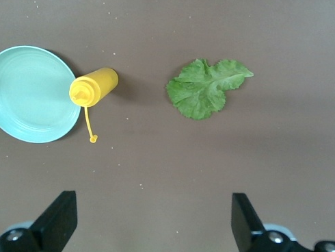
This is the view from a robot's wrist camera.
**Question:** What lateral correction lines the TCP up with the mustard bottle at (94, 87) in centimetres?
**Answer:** Left by 10.6 cm.

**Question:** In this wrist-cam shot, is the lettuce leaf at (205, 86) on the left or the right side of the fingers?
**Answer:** Right.

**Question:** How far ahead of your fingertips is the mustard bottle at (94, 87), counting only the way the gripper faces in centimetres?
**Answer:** 23.9 cm.

